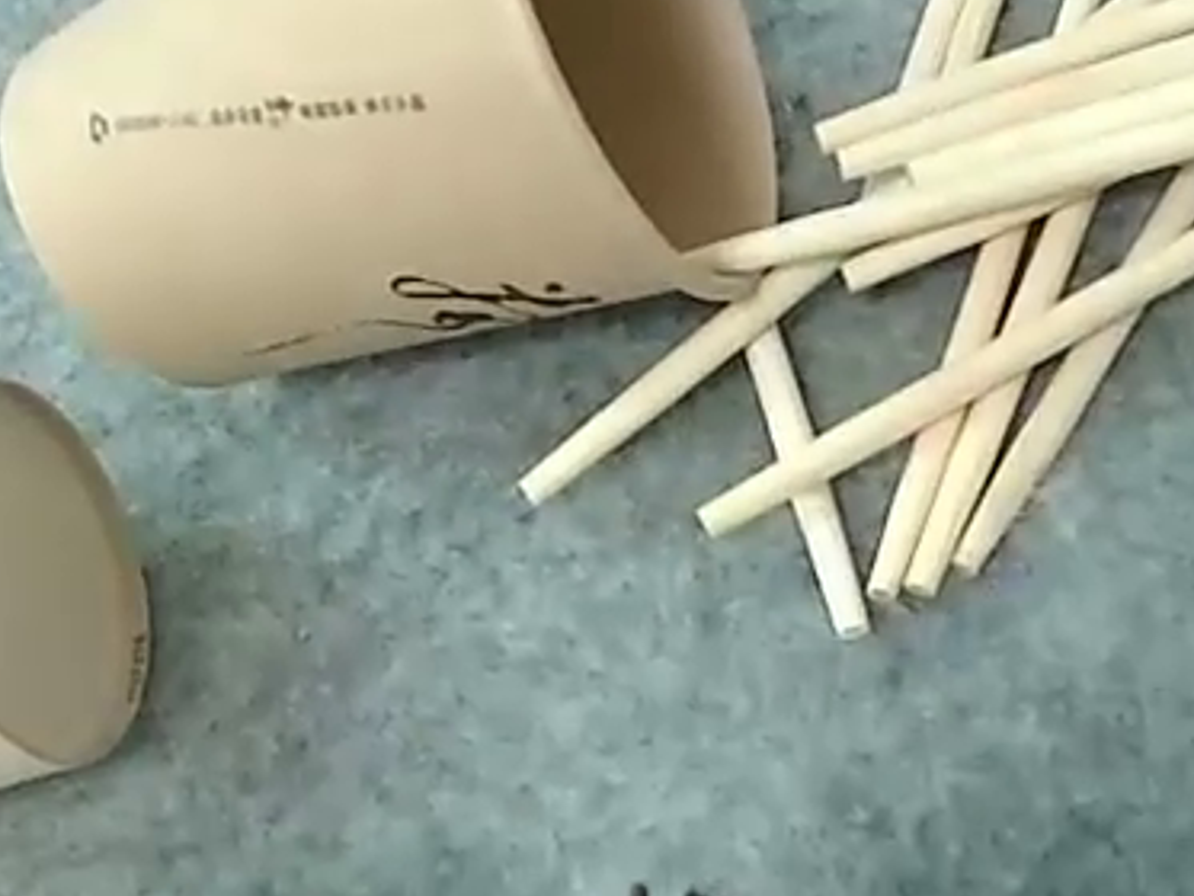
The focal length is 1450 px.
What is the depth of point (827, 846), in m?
0.153
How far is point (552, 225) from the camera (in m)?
0.152
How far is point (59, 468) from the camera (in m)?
0.165
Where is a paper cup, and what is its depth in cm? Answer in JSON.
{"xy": [334, 136], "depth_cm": 15.1}
